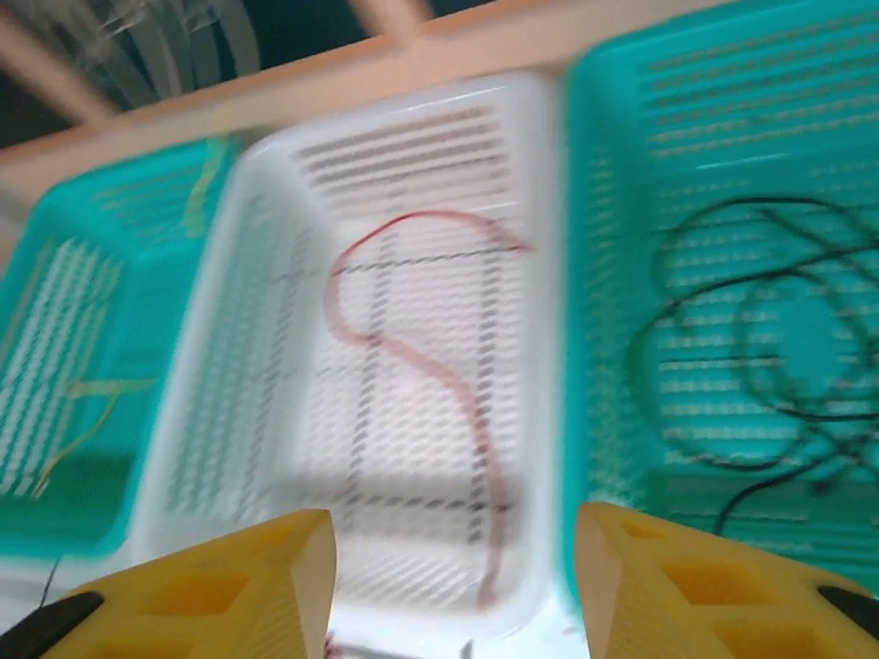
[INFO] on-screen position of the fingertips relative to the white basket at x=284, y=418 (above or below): below
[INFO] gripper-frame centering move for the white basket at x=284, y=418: left: 0.127m / down: 0.182m
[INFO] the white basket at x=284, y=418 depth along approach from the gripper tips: 0.293m
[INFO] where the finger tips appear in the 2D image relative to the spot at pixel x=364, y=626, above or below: above
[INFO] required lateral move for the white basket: left
